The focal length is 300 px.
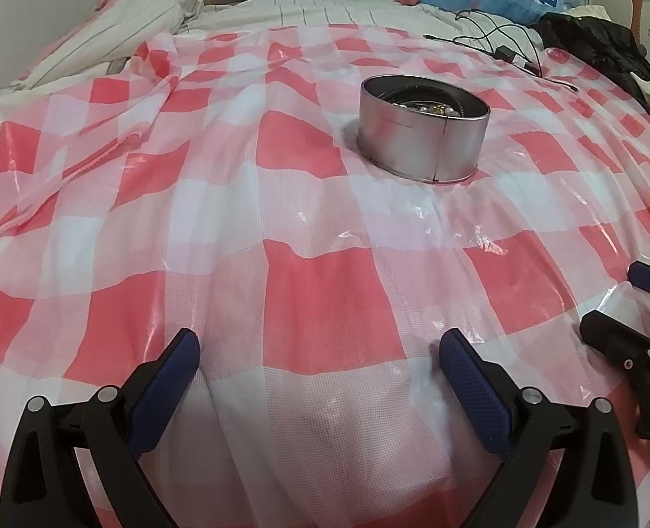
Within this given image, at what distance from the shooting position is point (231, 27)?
0.526m

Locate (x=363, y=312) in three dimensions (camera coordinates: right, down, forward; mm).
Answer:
(15, 20, 119)

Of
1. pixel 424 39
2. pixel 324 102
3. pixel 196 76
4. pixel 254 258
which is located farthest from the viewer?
pixel 424 39

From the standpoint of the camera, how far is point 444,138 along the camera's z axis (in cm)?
16.3

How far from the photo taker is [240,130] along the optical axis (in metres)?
0.170

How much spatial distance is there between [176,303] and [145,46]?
41.6cm

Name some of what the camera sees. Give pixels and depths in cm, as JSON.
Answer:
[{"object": "round silver metal tin", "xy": [421, 147], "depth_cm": 17.1}, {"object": "glossy red-and-white checked plastic sheet", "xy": [319, 312], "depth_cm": 11.7}]

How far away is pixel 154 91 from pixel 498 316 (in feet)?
1.126

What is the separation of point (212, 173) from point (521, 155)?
23.5cm

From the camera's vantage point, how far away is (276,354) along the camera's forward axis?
102 millimetres

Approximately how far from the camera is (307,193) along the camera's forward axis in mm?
155

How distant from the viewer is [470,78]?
12.39 inches

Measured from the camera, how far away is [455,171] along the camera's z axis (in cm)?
18.2

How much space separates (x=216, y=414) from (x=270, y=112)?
178 millimetres

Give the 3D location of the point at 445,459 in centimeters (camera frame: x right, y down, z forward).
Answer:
(4.2, 6.9, 8.3)

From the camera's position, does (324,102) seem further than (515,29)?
No

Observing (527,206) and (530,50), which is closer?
(527,206)

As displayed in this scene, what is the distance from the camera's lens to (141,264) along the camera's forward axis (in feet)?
0.418
